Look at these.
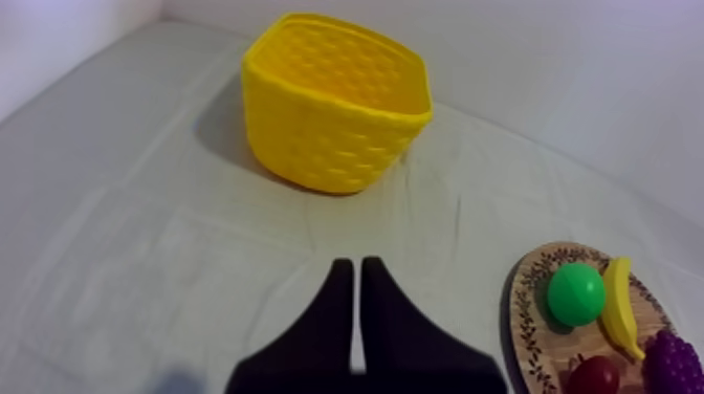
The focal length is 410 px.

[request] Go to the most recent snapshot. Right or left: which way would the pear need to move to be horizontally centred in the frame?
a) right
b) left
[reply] b) left
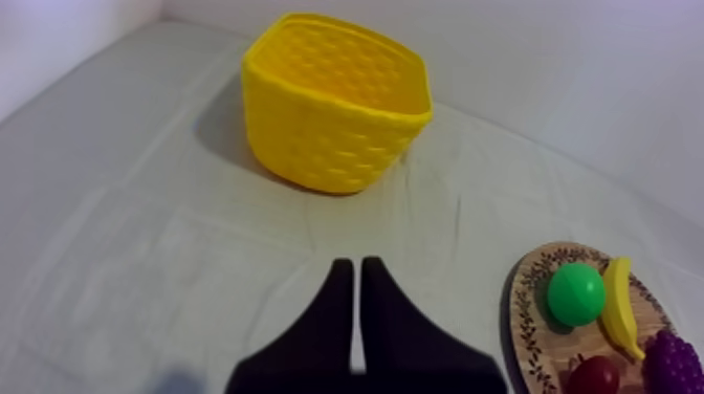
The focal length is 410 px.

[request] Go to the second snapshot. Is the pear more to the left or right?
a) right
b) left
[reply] a) right
